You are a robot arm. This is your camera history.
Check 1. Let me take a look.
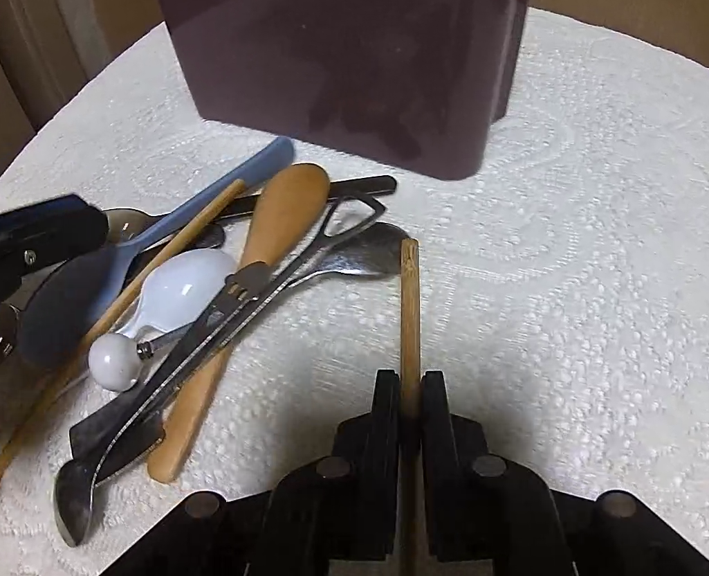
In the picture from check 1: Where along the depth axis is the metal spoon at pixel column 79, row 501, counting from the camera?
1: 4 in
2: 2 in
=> 1
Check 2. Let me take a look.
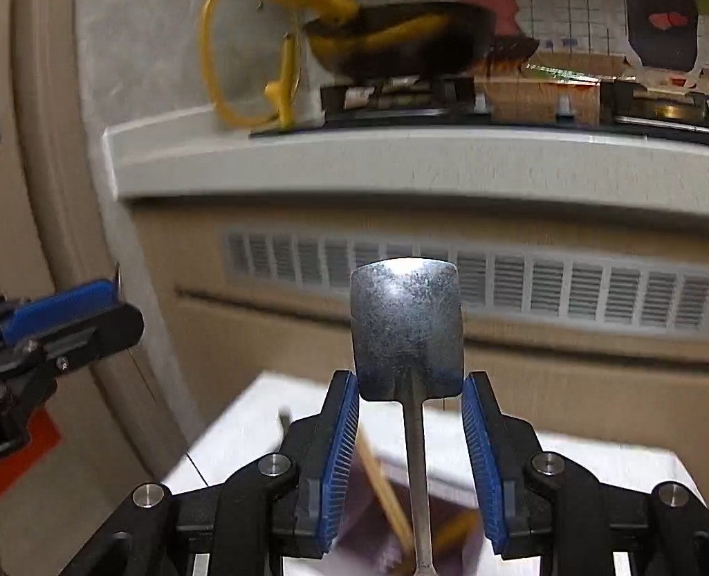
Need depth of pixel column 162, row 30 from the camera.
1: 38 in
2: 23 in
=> 2
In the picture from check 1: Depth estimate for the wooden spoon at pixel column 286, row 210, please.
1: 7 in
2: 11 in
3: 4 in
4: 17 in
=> 1
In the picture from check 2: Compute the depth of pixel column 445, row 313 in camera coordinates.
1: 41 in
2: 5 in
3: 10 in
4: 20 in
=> 2
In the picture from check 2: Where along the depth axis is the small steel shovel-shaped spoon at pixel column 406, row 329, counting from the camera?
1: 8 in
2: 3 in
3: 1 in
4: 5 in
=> 4
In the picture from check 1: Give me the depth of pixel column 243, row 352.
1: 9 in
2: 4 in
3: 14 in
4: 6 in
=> 4
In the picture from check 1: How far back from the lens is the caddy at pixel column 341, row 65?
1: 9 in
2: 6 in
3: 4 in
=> 2
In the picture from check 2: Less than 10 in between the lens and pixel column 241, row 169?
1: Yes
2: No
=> 2
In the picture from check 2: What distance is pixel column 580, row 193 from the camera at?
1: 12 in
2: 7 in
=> 1
